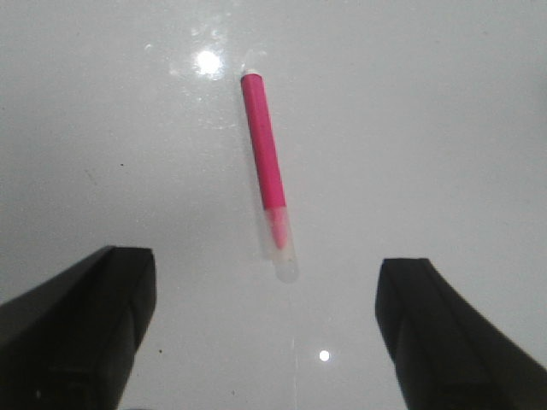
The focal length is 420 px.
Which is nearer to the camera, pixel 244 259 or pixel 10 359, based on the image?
pixel 10 359

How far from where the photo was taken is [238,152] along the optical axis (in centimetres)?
29.3

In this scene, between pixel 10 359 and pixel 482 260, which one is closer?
pixel 10 359

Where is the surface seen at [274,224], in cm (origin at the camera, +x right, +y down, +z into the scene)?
(0.0, 2.5, 27.9)

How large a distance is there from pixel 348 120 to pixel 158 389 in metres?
0.217

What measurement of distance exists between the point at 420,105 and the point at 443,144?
32 mm

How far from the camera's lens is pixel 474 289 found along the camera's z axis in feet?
0.903

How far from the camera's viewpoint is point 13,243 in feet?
0.925

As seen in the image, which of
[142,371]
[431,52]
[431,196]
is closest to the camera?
[142,371]

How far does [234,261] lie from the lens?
27.9 centimetres

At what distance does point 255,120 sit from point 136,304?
0.673 ft

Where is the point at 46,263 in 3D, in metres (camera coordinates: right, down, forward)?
(-0.150, 0.051, 0.279)

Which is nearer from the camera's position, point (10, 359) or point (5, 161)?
point (10, 359)

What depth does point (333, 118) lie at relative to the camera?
0.298 m

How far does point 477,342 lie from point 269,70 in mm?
258

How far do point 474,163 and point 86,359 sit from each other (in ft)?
0.924

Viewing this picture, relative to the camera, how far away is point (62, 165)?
0.292 meters

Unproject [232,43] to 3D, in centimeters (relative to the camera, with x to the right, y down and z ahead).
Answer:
(-3.1, -10.5, 31.0)

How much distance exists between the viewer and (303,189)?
0.946ft

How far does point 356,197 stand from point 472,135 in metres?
0.093

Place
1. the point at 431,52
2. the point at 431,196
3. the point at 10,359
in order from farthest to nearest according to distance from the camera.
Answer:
1. the point at 431,52
2. the point at 431,196
3. the point at 10,359

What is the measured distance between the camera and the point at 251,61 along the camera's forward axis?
1.008 feet

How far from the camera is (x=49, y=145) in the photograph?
0.968ft
